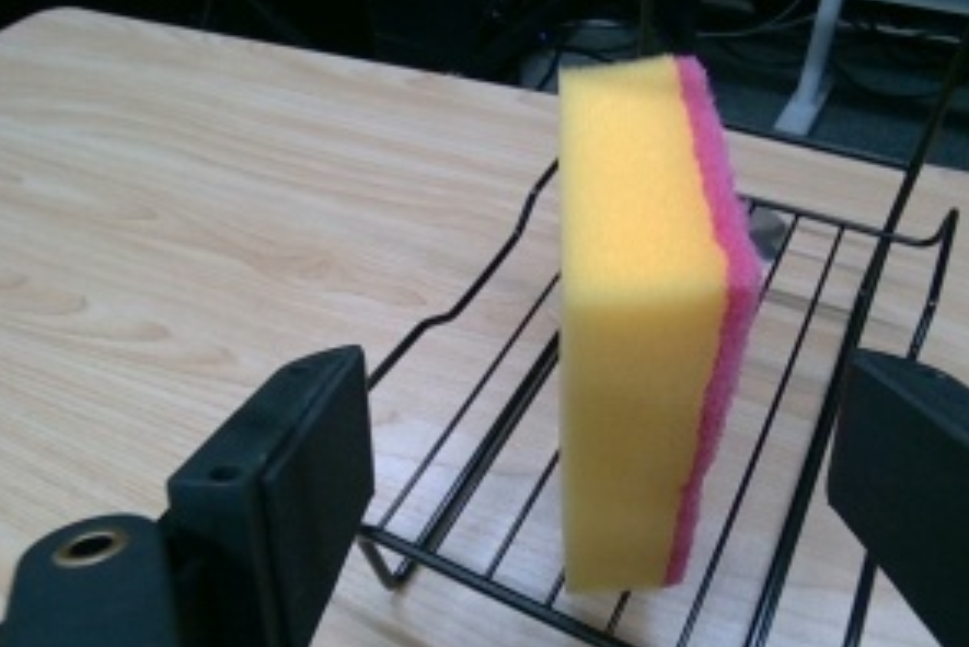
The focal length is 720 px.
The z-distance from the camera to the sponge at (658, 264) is 11 cm.
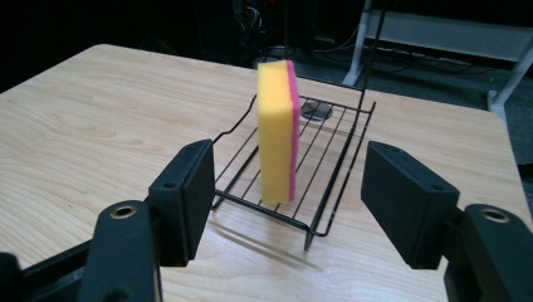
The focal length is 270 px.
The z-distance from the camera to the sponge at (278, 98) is 19 cm.
